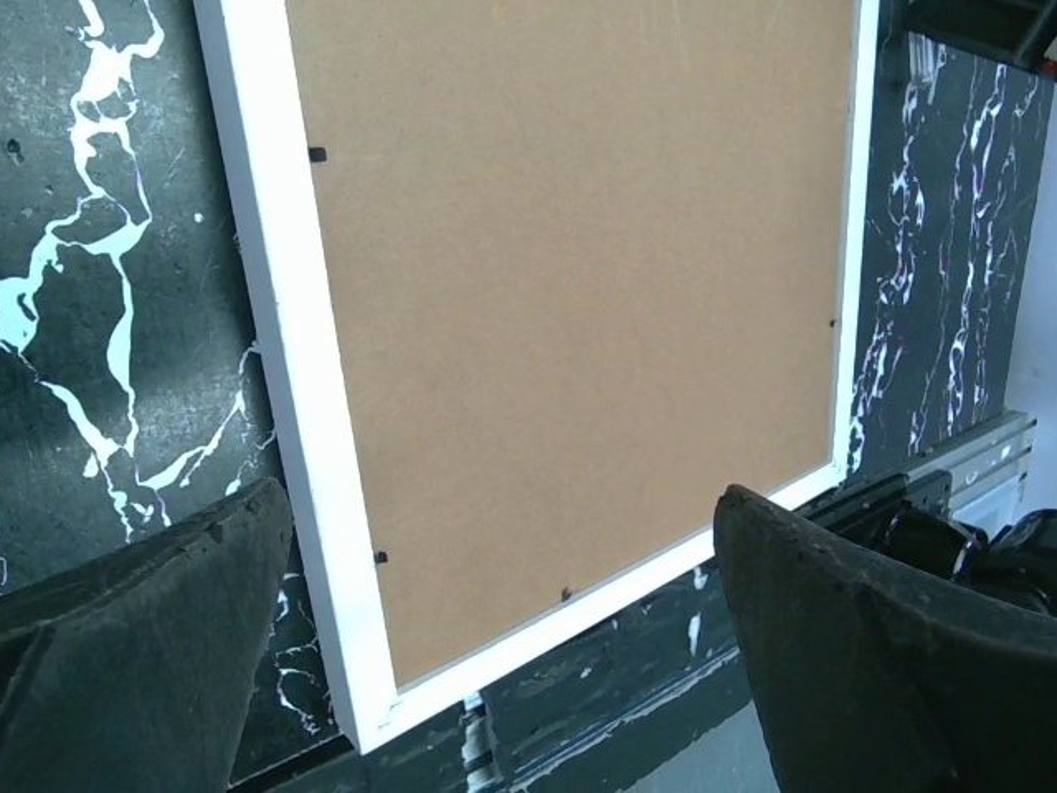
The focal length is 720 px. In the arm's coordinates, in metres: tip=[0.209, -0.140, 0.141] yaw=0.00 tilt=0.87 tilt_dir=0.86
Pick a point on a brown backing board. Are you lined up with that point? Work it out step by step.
Brown backing board: at (578, 180)
Going straight down, the gripper lands at: (306, 395)
Gap right in the image ≈ 0.117 m
Gap up in the image ≈ 0.069 m
Image right, in the arm's axes = (cos(yaw), sin(yaw)) = (cos(0.00), sin(0.00)) = (1.000, 0.000)
Image up, in the arm's axes = (-sin(yaw), cos(yaw)) = (0.000, 1.000)
Move = gap right * image right + gap up * image up = 0.117 * (1.000, 0.000) + 0.069 * (0.000, 1.000) = (0.117, 0.069) m
Target = tip + move = (0.209, -0.140) + (0.117, 0.069) = (0.326, -0.071) m
Length of the move = sqrt(0.117^2 + 0.069^2) = 0.136 m
Lined up (within 0.02 m)? 0.136 >= 0.02, so no
